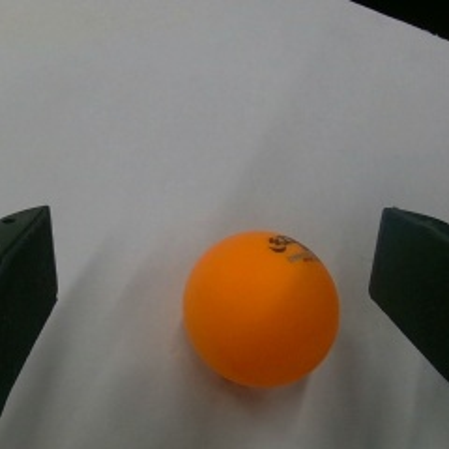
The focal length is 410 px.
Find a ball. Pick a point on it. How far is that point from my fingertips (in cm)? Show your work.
Where the fingertips would meet: pixel (209, 247), depth ~ 11.2 cm
Ball: pixel (260, 309), depth ~ 9.1 cm
Forward = object depth - fingertip depth = 9.1 - 11.2 = -2.1 cm
Right of the fingertips ~ 1.0 cm
Down from the fingertips ~ 1.3 cm
Distance = sqrt(forward**2 + right**2 + down**2) = sqrt((-2.1)**2 + 1.0**2 + 1.3**2) = 2.7 cm
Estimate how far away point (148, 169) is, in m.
0.150
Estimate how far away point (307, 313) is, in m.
0.093
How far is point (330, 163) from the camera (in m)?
0.167
